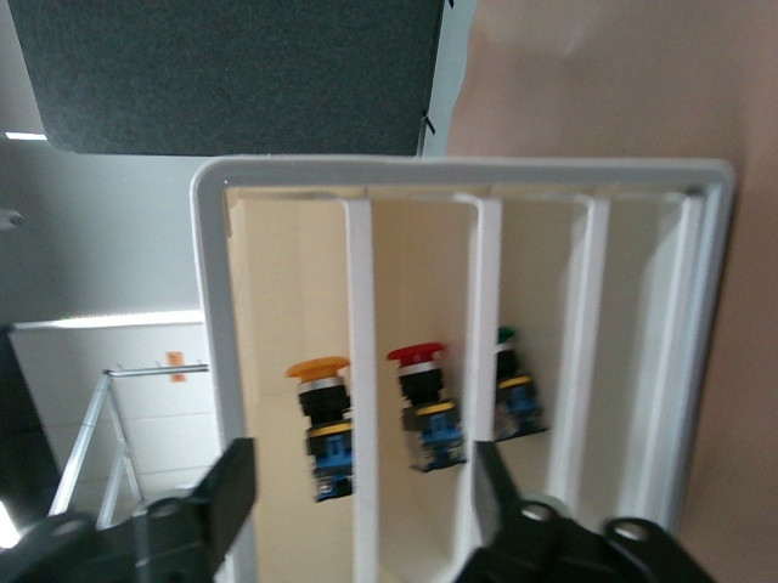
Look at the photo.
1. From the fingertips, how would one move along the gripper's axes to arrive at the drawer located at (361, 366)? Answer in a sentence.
The fingertips will meet the drawer located at (361, 366) after a gripper-frame move of 0.5 cm to the left, 2.2 cm up and 7.1 cm forward.
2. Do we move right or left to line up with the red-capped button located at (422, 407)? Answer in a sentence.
Measured against the claw, the red-capped button located at (422, 407) lies right.
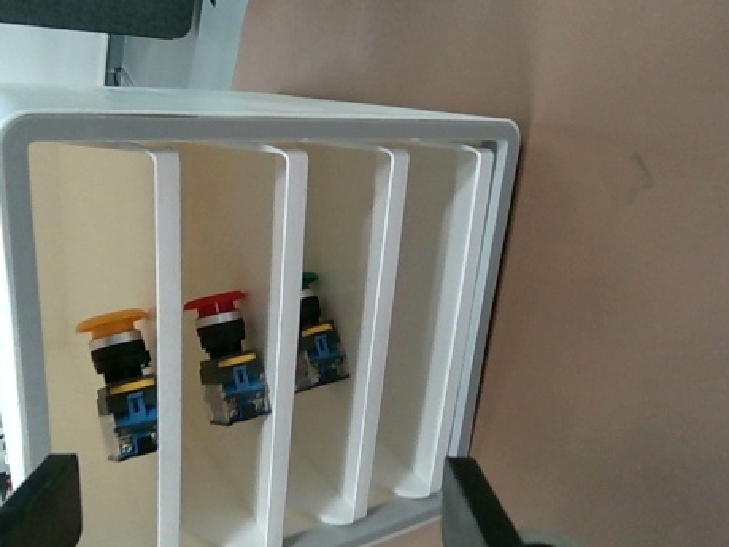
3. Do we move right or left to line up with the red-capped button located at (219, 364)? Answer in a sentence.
Measured against the claw, the red-capped button located at (219, 364) lies left.
